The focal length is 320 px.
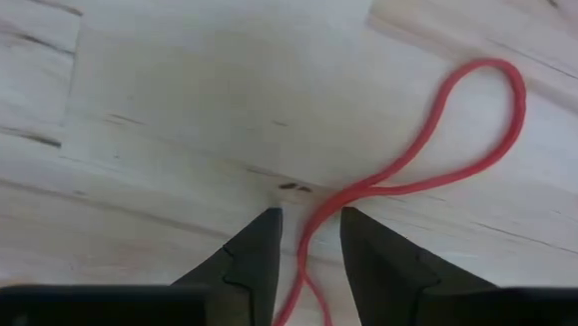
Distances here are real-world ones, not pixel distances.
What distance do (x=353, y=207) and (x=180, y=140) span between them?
58mm

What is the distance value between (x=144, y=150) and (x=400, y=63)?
7.7 centimetres

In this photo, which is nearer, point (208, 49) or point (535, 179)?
point (208, 49)

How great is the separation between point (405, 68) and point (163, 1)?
6.8cm

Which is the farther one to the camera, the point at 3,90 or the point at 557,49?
the point at 557,49

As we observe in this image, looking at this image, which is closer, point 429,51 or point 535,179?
point 429,51

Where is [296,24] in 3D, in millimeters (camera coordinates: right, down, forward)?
(2, -36, 85)

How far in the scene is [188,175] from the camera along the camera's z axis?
0.311 feet

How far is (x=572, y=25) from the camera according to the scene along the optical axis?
9.7 cm

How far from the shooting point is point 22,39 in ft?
0.249

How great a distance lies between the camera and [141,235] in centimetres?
9.9

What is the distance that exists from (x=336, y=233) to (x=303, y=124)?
40 millimetres

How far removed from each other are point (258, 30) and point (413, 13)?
4.3cm

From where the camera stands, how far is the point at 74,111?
8.4cm

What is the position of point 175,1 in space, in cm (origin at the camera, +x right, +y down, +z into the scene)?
(-2.8, -4.0, 7.9)

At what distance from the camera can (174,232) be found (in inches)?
3.96

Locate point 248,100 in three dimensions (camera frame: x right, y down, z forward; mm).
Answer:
(-11, -17, 90)

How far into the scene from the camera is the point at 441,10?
0.090 metres

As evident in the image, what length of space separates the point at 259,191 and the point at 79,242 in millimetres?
57

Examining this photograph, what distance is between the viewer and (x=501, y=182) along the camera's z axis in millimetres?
114

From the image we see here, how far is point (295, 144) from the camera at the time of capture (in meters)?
0.097
